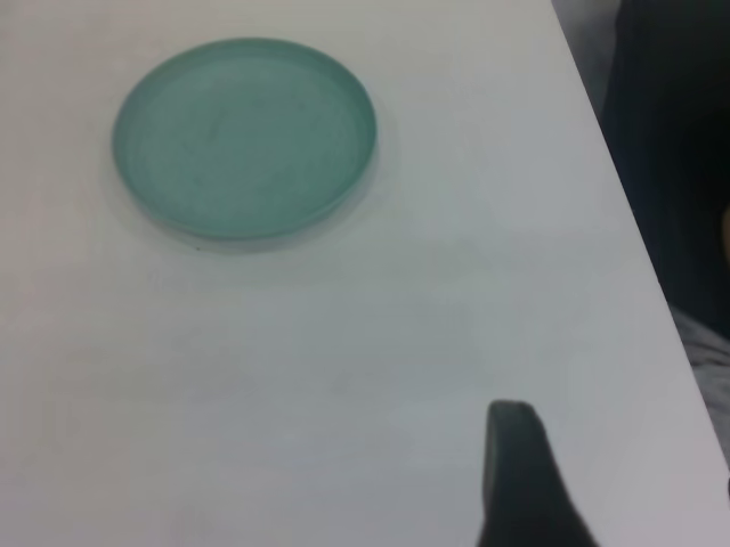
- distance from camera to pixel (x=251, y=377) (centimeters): 46.2
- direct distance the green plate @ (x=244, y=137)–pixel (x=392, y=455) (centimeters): 28.1
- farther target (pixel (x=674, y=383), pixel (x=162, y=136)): pixel (x=162, y=136)
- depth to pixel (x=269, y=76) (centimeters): 59.5
